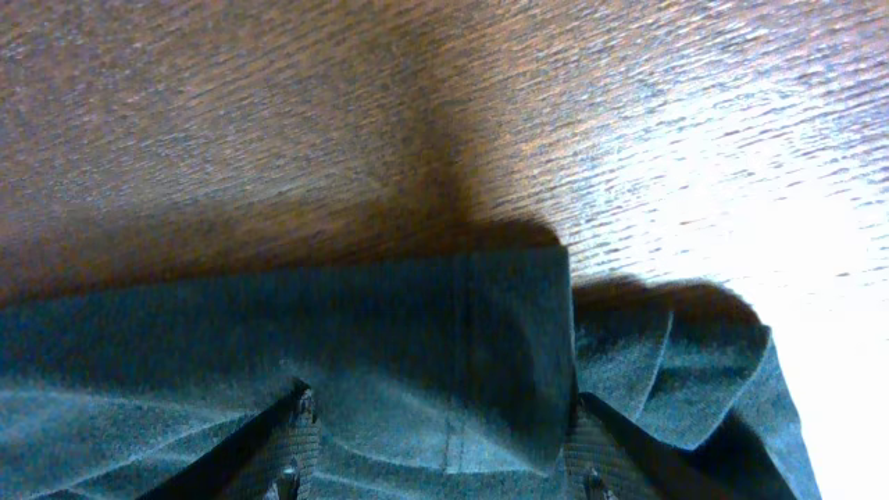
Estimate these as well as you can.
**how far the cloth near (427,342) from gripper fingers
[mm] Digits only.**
17

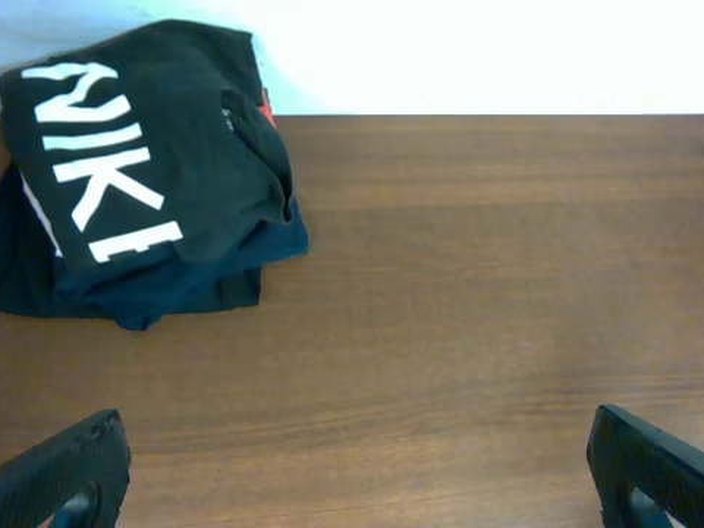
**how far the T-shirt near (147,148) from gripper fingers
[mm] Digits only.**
413

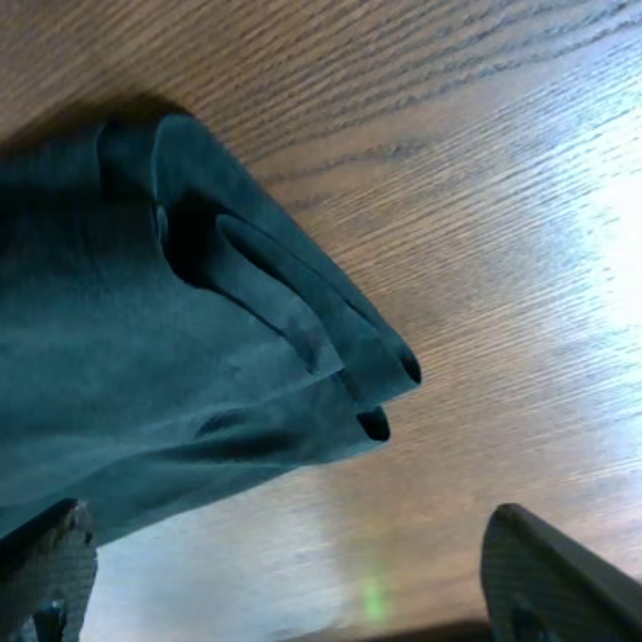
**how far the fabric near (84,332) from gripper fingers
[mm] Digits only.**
115

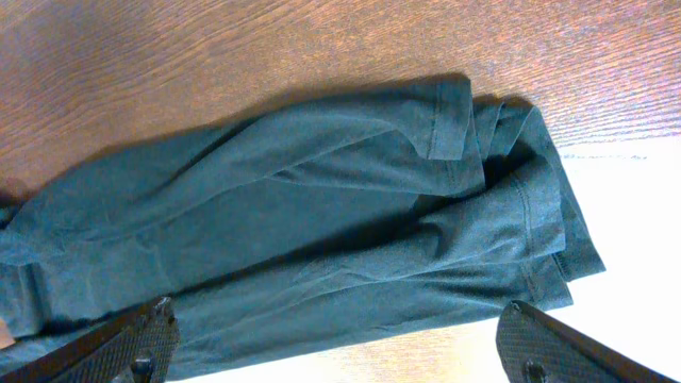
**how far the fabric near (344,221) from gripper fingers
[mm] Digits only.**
202

